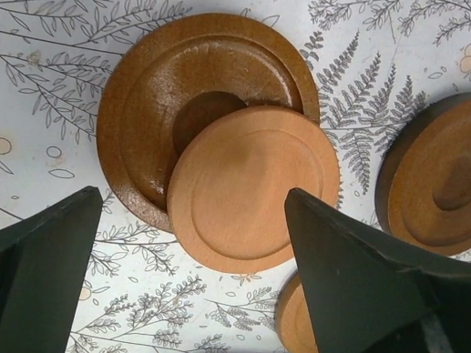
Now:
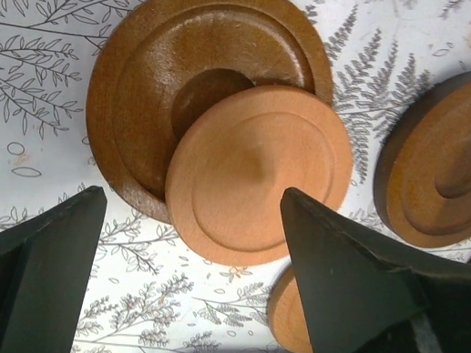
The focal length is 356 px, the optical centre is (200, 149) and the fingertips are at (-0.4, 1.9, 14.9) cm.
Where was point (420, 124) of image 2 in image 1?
[417, 139]
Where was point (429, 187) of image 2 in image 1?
[427, 199]
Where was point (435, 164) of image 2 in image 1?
[433, 177]
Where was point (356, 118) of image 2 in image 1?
[359, 133]
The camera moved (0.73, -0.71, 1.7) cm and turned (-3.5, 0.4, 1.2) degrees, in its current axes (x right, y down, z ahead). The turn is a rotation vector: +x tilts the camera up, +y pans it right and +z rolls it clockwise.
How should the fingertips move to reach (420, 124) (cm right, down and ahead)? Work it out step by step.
Same point in image 1: (417, 139)
Lens distortion: small
Corrected for the turn = (417, 139) rotated by (3.5, -0.4, -1.2) degrees = (414, 113)
Disparity in y = 113 − 124 = -11 px
Pixels from centre = 113 − 149 = -36 px
Depth = (focal length × move down − pixels from centre × move ahead) / disparity = (356 × (-0.71) − (-36) × 1.7) / (-11) = (-252.76 − (-61.2)) / (-11) = -191.56 / (-11) = 17.4 cm
Right of the camera ≈ 10.9 cm
Down from the camera ≈ -1.3 cm
Offset = (right, down, depth) − fingertips = (10.9, -1.3, 17.4) − (-0.4, 1.9, 14.9) = (11.3, -3.2, 2.5) cm
Between the fingers? no
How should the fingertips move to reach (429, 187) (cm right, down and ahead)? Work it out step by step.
Same point in image 1: (427, 199)
Lens distortion: small
Corrected for the turn = (427, 199) rotated by (3.5, -0.4, -1.2) degrees = (423, 172)
Disparity in y = 172 − 187 = -15 px
Pixels from centre = 172 − 149 = 23 px
Depth = (focal length × move down − pixels from centre × move ahead) / disparity = (356 × (-0.71) − 23 × 1.7) / (-15) = (-252.76 − 39.1) / (-15) = -291.86 / (-15) = 19.5 cm
Right of the camera ≈ 12.7 cm
Down from the camera ≈ 2.1 cm
Offset = (right, down, depth) − fingertips = (12.7, 2.1, 19.5) − (-0.4, 1.9, 14.9) = (13.1, 0.2, 4.6) cm
Between the fingers? no
